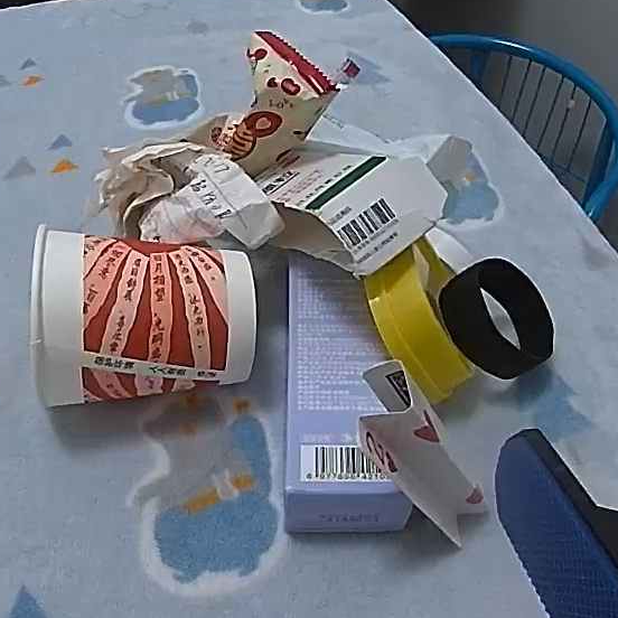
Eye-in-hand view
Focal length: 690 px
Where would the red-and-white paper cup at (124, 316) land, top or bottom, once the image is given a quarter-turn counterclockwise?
bottom
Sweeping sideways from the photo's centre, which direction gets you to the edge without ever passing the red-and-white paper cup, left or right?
right
